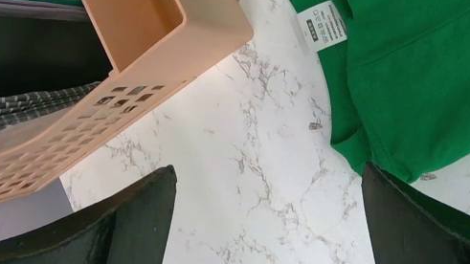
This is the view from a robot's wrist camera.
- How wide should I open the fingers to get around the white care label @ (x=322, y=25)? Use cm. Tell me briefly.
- Close to 2.8 cm.
